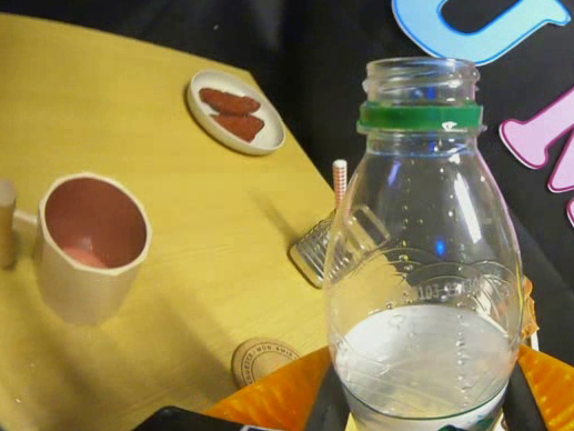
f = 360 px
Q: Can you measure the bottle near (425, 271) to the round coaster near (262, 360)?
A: 268 millimeters.
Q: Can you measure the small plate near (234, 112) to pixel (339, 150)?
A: 242 millimeters.
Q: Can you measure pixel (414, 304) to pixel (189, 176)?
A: 424 millimeters.
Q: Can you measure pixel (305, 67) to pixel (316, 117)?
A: 140 millimeters.
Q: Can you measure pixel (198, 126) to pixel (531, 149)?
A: 577 millimeters.
